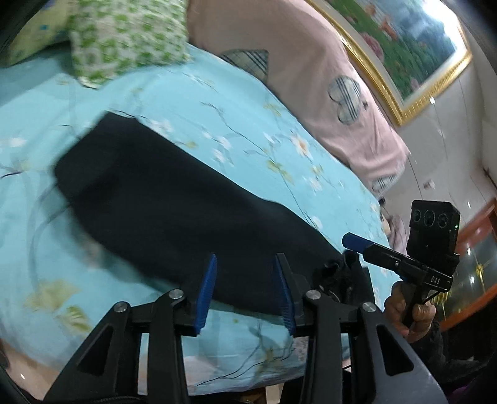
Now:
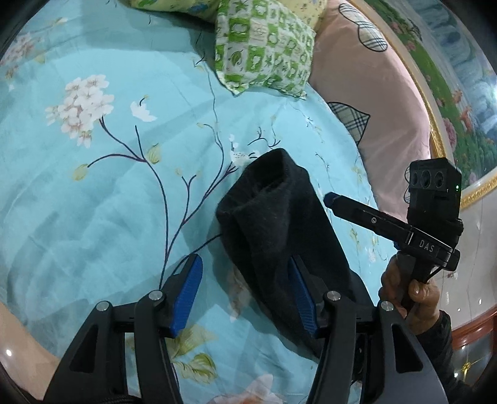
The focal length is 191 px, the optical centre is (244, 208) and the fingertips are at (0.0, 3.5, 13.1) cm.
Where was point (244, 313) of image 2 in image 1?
[101, 263]
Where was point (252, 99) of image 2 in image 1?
[116, 84]
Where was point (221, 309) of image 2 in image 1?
[78, 262]
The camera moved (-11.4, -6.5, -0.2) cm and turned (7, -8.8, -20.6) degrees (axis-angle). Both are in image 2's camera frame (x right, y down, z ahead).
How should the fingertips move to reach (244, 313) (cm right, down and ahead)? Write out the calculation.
Match in image 1: (101, 263)
Lens distortion: too large to triangulate
Estimated depth ≈ 14.0 cm
Right of the camera ≈ 0.1 cm
Down from the camera ≈ 8.6 cm
From the fingertips = (right, down, depth) − fingertips = (0.1, 8.6, 14.0) − (0.0, 3.5, 13.1) = (0.1, 5.1, 0.9) cm
If I closed now, would that point be between the fingertips? no
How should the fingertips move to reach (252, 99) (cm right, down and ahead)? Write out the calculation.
Match in image 1: (116, 84)
Lens distortion: too large to triangulate
Estimated depth ≈ 27.6 cm
Right of the camera ≈ 1.4 cm
Down from the camera ≈ -17.7 cm
From the fingertips = (right, down, depth) − fingertips = (1.4, -17.7, 27.6) − (0.0, 3.5, 13.1) = (1.4, -21.2, 14.5) cm
If I closed now, would that point be between the fingertips? no
